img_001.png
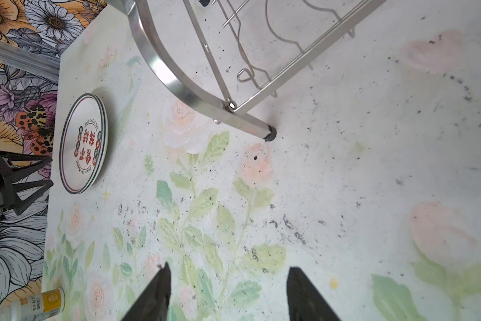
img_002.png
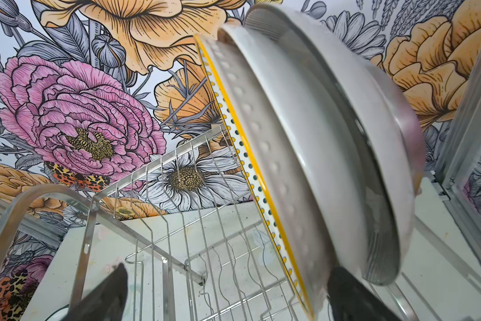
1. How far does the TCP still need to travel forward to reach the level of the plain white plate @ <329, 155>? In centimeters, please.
1.7 cm from the fingertips.
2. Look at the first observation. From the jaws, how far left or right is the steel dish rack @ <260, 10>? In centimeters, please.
Roughly 4.4 cm right for the steel dish rack @ <260, 10>.
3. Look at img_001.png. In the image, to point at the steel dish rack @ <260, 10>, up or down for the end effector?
It's up.
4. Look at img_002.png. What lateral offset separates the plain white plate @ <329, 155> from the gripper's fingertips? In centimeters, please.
Roughly 4.2 cm right.
